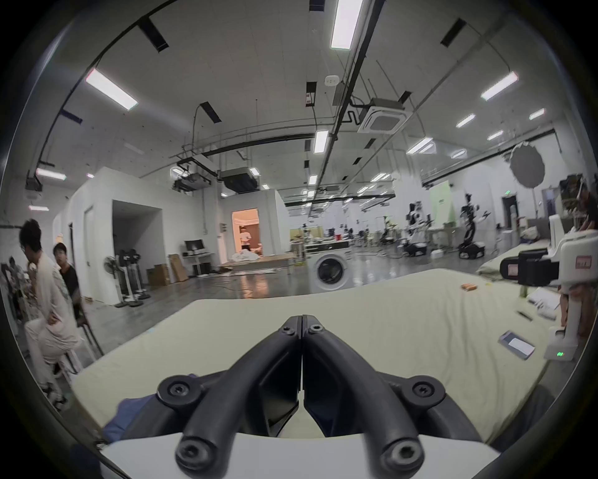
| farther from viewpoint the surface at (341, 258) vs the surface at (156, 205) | surface at (156, 205) |
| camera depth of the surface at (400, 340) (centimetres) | 49 |
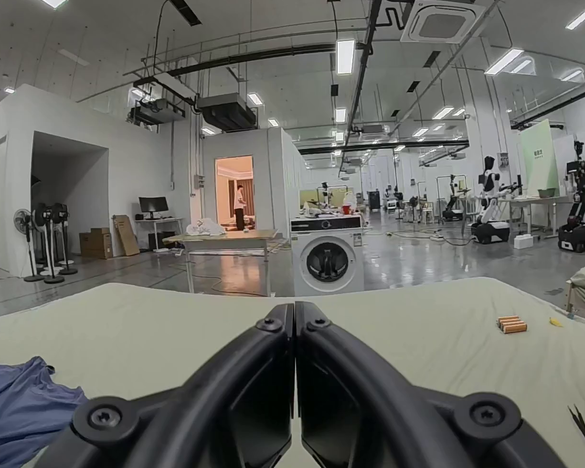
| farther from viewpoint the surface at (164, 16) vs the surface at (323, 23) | surface at (323, 23) |
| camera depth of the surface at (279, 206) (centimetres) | 727 |
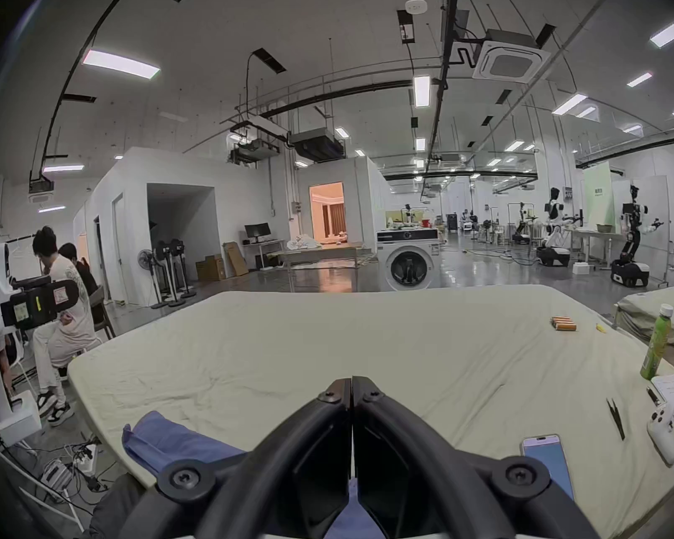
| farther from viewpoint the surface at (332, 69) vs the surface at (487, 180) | surface at (487, 180) |
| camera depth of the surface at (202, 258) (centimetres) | 580 |
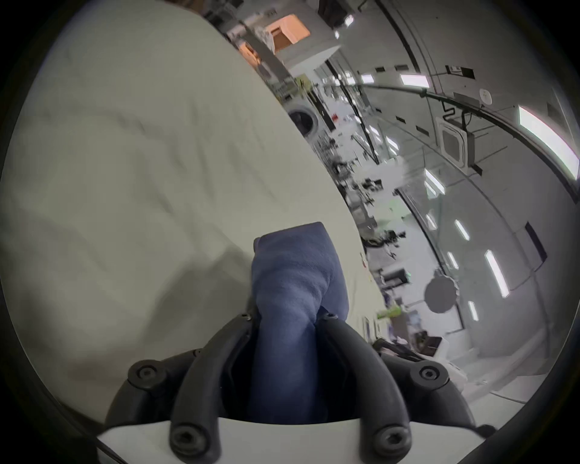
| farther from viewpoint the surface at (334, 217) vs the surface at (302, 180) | surface at (334, 217) |
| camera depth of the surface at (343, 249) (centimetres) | 62 |
